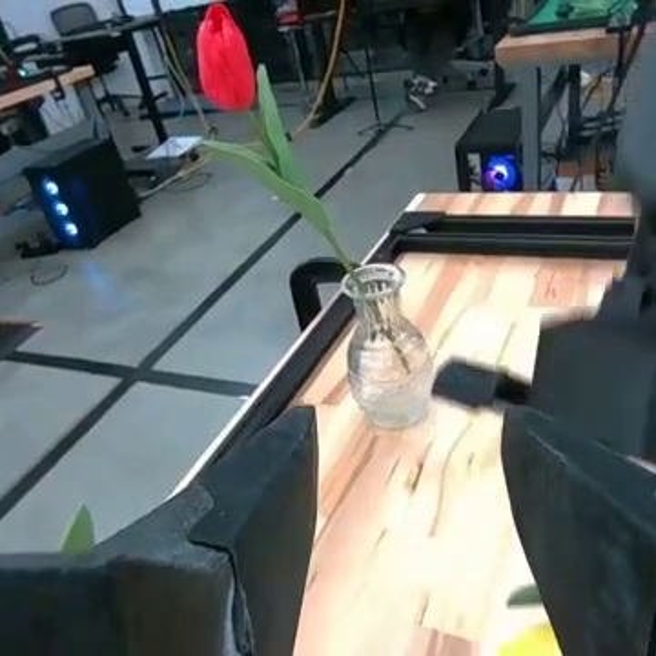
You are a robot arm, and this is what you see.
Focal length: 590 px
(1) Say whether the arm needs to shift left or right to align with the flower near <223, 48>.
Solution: Hmm, left.
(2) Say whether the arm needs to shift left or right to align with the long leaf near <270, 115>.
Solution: Hmm, left.
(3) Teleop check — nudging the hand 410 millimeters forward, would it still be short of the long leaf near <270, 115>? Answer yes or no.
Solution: no
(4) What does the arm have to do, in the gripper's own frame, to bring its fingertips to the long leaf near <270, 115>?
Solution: Shift 61 millimeters to the left, 58 millimeters up and 272 millimeters forward.
